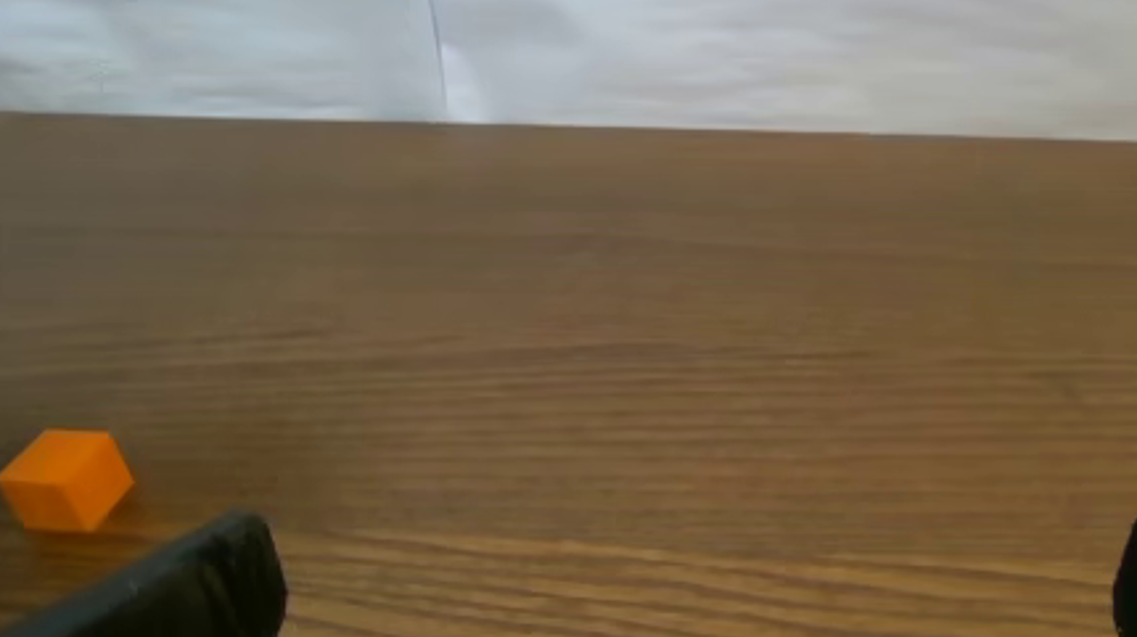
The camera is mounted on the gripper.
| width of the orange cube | 4.4cm |
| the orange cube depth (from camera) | 30.5cm |
